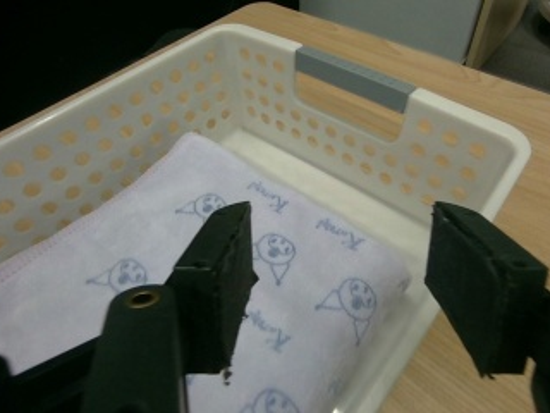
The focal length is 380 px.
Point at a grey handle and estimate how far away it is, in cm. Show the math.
Pixel: (342, 73)
Edge pixels: (347, 90), (357, 65)
Span in the image = sqrt((357 - 347)^2 + (90 - 65)^2) = 27 px
True span ≈ 1.5 cm
Distance from the camera = focal length * true span / span in the image = 380 * 1.5 / 27 = 21.1 cm
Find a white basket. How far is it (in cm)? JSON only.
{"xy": [213, 88], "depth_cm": 26.9}
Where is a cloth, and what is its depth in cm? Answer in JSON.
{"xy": [26, 312], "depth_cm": 18.2}
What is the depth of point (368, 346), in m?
0.19
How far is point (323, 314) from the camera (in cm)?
17.0
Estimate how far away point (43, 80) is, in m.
0.82
